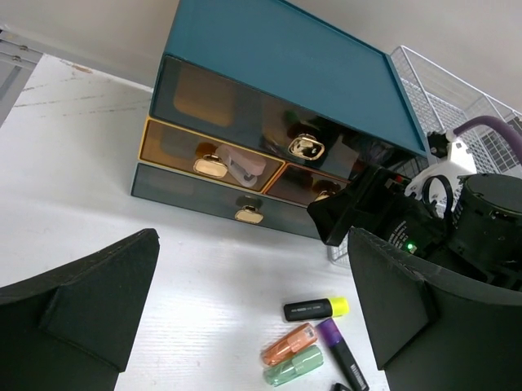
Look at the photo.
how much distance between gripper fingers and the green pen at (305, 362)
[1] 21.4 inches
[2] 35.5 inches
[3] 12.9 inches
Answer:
[3]
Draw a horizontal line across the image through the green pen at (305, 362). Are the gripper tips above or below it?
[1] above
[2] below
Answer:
[1]
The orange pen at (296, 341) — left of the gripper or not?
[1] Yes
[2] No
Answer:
[2]
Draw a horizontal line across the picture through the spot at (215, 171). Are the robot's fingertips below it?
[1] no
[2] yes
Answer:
[2]
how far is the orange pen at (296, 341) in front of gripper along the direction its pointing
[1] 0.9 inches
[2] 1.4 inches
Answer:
[2]
